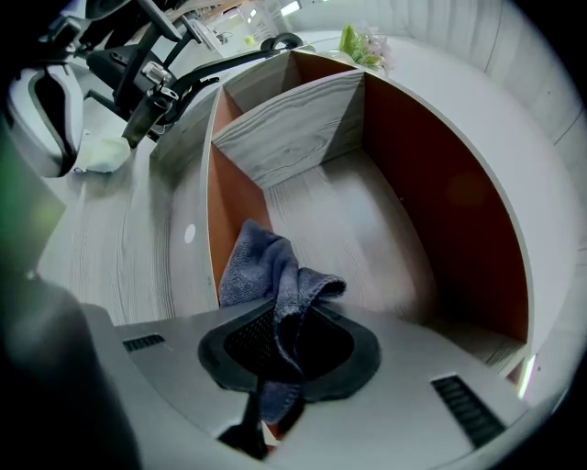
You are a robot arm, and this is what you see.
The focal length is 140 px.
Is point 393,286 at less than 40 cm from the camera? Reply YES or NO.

YES

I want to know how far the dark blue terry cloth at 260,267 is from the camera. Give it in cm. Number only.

12.1

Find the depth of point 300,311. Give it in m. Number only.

0.083

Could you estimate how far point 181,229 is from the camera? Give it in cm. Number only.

32.4

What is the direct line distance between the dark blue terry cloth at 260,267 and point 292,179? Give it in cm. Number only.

18.1

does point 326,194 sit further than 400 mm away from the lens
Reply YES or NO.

NO

